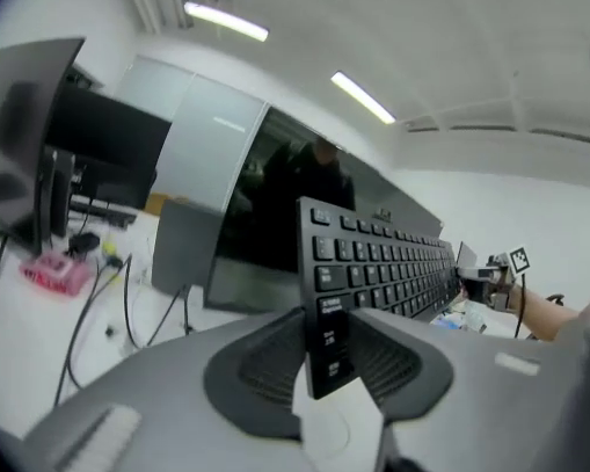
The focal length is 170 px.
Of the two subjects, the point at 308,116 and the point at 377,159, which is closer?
the point at 308,116

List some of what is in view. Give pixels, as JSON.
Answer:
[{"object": "keyboard", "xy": [371, 268]}]

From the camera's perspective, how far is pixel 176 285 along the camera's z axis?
1.389 feet

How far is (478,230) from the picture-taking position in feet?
5.298

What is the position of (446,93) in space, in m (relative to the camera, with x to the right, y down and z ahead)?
(2.291, -2.242, 1.590)

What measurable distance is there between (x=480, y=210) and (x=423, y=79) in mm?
2190

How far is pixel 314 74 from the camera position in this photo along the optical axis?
224.6cm

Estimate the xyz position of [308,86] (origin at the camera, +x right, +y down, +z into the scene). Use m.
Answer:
(0.152, -2.461, 2.315)

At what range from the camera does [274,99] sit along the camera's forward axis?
2.266 meters

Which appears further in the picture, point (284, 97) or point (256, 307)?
point (284, 97)

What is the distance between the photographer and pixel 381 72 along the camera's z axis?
193.4 cm

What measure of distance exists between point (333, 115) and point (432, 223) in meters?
3.001

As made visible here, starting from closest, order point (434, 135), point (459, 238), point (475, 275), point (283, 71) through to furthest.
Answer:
1. point (475, 275)
2. point (459, 238)
3. point (283, 71)
4. point (434, 135)

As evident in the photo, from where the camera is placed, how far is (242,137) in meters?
2.334

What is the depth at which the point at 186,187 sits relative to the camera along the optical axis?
2.314 meters

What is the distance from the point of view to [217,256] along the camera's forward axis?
30.5cm

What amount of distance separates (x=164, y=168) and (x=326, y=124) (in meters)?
2.624

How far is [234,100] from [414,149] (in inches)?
136.06
